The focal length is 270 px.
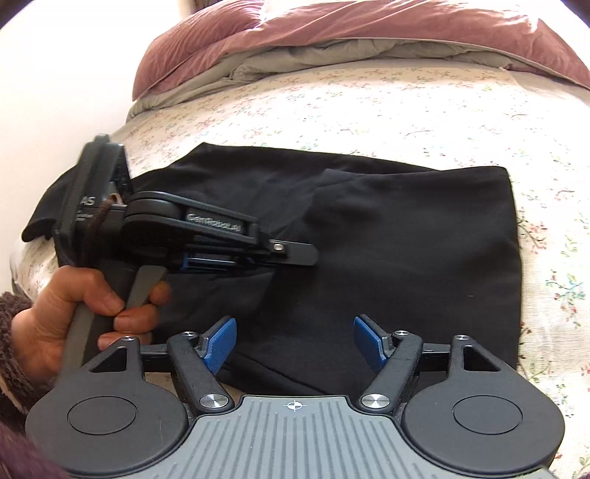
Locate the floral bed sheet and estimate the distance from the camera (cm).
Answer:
(369,111), 39.7 cm

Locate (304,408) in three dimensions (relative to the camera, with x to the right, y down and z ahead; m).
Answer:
(0.002, 0.034, 0.055)

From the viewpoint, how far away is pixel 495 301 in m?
0.14

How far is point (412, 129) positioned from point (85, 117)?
1825 mm

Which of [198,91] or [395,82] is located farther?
[198,91]

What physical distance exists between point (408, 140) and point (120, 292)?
36.0cm

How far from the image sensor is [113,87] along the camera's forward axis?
1.26 metres

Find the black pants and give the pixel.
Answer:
[406, 236]

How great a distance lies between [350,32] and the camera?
1.758 feet

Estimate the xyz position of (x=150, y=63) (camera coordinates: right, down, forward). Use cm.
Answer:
(-59.7, -78.7, 79.3)

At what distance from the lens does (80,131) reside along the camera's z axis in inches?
45.80

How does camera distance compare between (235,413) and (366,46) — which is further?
(366,46)

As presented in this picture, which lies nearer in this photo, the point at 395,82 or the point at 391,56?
the point at 395,82

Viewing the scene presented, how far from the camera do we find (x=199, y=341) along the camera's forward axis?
89mm

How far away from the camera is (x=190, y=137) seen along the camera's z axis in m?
0.54

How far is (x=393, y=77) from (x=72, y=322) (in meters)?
0.68

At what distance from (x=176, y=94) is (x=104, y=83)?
3.363 feet

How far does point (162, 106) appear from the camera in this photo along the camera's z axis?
35.31 inches

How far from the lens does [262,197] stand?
0.31 meters
